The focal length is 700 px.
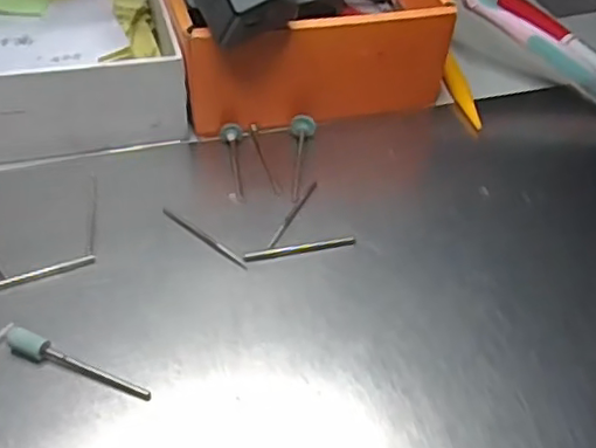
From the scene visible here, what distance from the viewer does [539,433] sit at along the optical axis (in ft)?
1.228

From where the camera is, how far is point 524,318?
38.4 centimetres

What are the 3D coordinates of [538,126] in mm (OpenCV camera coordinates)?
(126, -51, 359)

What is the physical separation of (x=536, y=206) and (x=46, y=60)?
0.250 m

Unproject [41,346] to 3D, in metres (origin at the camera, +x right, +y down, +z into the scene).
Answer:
(-0.079, 0.039, 0.223)

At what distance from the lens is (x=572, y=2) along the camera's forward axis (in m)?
0.412

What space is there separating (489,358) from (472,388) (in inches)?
0.77

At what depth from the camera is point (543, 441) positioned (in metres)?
0.374

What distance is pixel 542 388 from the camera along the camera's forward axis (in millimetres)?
381

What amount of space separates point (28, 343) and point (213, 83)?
5.02 inches

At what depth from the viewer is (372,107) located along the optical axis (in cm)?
33.0

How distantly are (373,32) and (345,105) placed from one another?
0.125 ft

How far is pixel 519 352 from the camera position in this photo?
38.4 centimetres

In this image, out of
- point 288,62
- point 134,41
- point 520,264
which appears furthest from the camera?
point 520,264

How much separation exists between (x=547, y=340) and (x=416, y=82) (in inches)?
6.61

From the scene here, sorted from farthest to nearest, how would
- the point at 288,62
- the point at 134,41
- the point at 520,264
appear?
the point at 520,264, the point at 134,41, the point at 288,62

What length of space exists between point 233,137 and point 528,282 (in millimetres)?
189

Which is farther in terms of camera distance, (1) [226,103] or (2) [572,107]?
(2) [572,107]

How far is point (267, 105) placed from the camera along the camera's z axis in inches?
12.21

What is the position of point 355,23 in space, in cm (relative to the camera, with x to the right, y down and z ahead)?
(2.5, -8.3, 29.4)

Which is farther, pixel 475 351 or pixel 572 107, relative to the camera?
pixel 475 351

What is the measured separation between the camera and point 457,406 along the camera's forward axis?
1.249 ft
